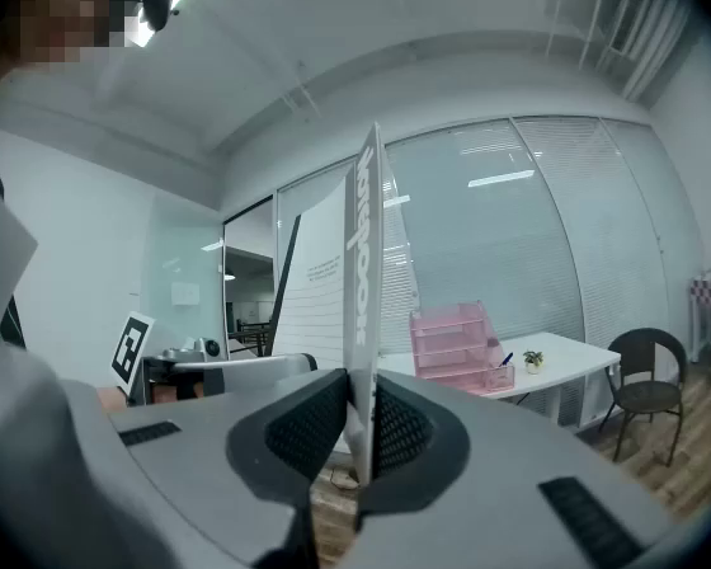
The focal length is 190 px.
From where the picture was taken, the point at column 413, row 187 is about 4.0 ft away.
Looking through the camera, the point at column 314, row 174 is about 5.1 ft away.
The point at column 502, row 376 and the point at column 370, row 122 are 6.5 ft apart.
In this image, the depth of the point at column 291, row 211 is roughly 5.3 ft.
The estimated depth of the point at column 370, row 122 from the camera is 4.5 ft.
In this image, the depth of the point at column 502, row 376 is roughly 1.6 ft.
